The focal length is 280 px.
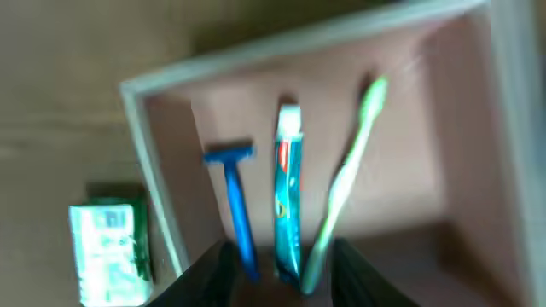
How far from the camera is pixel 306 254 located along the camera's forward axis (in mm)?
243

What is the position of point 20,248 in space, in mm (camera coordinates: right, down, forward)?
(-235, 87, 253)

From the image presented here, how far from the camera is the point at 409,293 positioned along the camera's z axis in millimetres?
224

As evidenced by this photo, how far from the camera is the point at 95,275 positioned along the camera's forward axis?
0.22 meters

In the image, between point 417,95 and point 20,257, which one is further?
point 20,257

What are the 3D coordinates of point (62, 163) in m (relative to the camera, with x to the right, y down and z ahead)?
(-0.187, 0.008, 0.242)

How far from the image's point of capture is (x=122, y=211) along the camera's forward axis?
21.8 centimetres

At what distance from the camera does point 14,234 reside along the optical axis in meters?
0.25

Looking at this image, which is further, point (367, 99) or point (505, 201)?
point (367, 99)

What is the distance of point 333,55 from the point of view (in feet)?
0.73

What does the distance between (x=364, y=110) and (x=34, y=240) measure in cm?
31.7

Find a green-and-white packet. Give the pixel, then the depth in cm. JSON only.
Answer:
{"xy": [108, 251], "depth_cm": 22.0}

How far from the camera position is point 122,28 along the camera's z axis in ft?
0.74

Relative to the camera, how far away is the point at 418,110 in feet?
0.74

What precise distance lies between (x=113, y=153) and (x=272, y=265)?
17.1cm

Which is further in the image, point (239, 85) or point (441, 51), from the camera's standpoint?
point (239, 85)

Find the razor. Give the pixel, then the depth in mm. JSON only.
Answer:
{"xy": [235, 200], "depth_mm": 225}

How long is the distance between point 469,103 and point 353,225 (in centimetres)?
12.8

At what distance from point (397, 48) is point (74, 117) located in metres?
0.28
